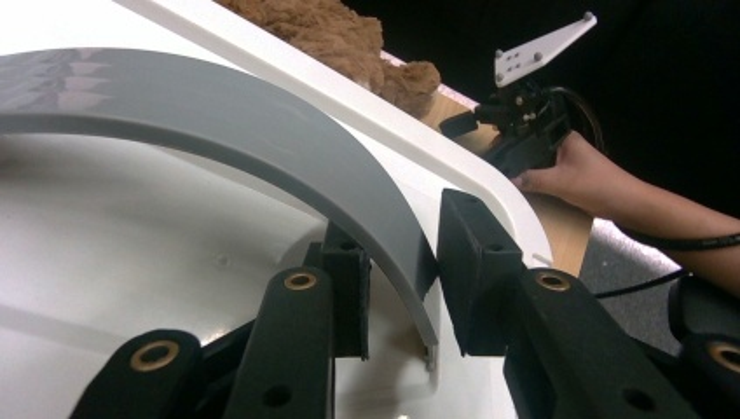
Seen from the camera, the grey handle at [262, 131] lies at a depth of 2.8 inches.
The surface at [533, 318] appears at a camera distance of 2.6 inches.
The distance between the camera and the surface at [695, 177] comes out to 43.7 inches.
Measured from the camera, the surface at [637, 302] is 43.0 inches away.
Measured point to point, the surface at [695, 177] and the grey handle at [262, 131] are 56.6 inches apart.
